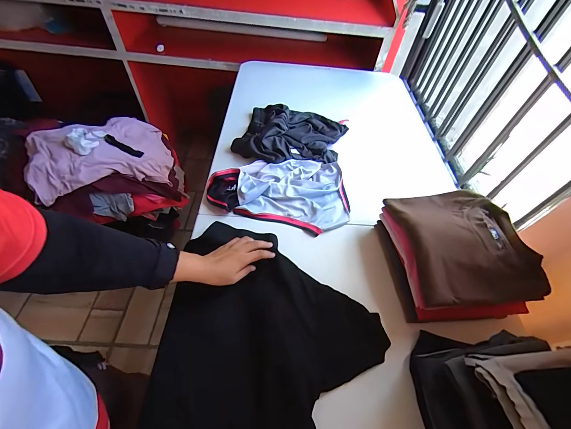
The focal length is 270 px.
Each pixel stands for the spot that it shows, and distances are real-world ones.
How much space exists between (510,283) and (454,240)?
0.121m

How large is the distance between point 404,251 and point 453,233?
0.104m

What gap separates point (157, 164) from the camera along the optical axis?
1.064m

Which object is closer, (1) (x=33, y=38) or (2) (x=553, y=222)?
(2) (x=553, y=222)

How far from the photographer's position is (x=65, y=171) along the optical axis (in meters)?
0.914

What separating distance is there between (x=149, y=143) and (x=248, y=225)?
759mm

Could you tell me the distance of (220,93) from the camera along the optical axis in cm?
152.1

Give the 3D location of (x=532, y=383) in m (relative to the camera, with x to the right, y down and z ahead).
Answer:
(0.350, 0.239, 0.376)

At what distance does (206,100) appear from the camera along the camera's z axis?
62.47 inches

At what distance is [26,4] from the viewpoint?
1.153m

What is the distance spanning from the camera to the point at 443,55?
1.063 metres

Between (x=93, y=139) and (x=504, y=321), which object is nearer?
(x=504, y=321)

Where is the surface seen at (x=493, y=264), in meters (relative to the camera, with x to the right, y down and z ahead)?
(0.416, 0.099, 0.531)

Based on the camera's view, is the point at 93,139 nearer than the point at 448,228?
No

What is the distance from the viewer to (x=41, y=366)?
0.227m

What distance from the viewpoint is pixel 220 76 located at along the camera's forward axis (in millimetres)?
1358

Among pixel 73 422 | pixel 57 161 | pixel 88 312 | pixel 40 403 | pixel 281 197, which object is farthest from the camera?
pixel 88 312

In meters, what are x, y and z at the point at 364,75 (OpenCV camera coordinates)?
(0.383, -0.671, 1.281)

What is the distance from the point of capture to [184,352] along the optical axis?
21.04 inches

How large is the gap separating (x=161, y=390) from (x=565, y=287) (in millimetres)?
792

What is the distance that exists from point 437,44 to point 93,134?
1401 mm

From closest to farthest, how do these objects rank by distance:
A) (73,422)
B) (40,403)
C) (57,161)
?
(40,403) < (73,422) < (57,161)

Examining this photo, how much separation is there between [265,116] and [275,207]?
39.9cm
